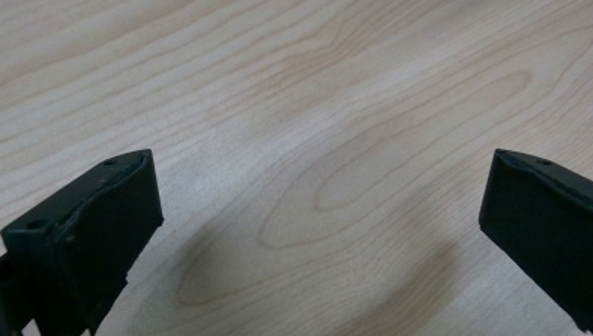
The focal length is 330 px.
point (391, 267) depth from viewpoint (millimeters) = 103
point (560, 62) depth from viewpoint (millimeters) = 136
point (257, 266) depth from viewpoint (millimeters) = 104
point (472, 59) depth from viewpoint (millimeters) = 138
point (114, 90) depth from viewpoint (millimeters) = 133
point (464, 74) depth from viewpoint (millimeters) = 134
